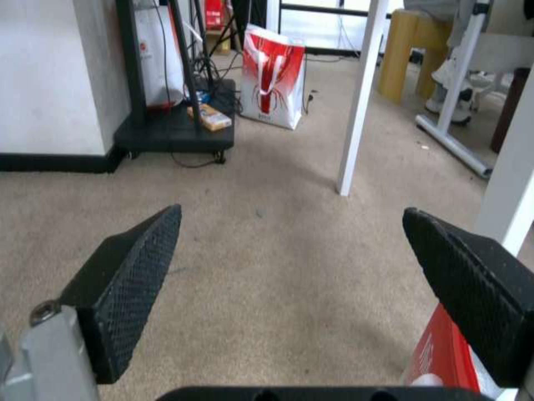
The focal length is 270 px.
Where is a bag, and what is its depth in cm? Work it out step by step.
Pixel: (273, 65)
Edge pixels: (242, 74), (303, 78)
Size in pixels = sqrt((303 - 242)**2 + (78 - 74)**2) = 61 px
Real size ~ 29.0 cm
Distance from the camera = focal length * real size / size in pixels = 270 * 29.0 / 61 = 128.4 cm
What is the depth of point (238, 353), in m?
0.504
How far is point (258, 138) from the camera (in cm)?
120.0
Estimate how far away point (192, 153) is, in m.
1.049
